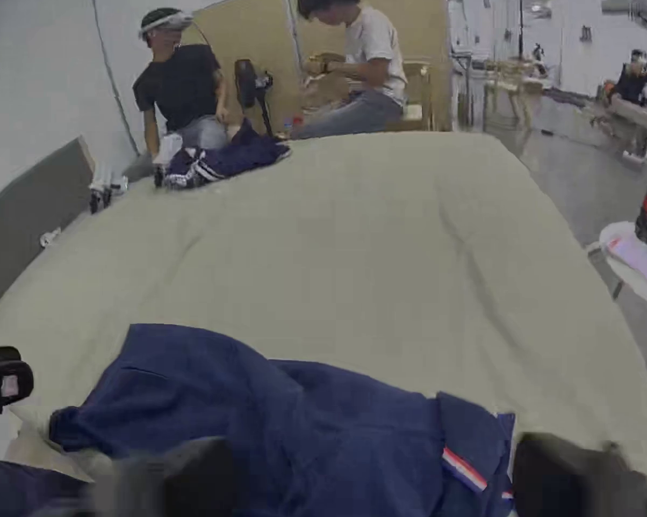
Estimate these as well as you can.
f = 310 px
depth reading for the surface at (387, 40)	1.199 m
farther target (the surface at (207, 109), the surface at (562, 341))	the surface at (207, 109)
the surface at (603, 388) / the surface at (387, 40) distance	1.529 m
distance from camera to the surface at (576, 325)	0.290 m
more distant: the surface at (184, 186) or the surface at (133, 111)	the surface at (133, 111)
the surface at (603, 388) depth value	0.215 m
